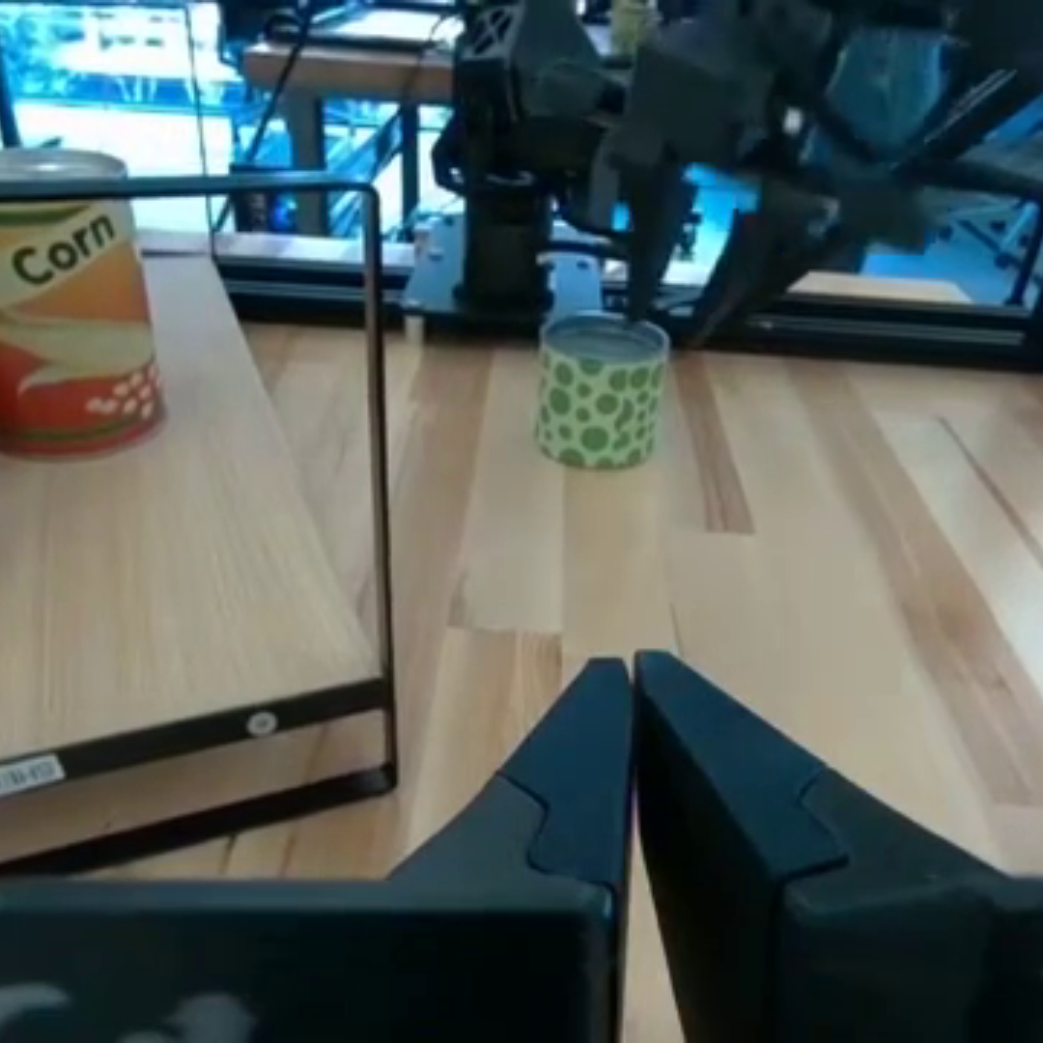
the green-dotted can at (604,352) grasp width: 6 centimetres
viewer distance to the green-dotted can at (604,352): 46 centimetres
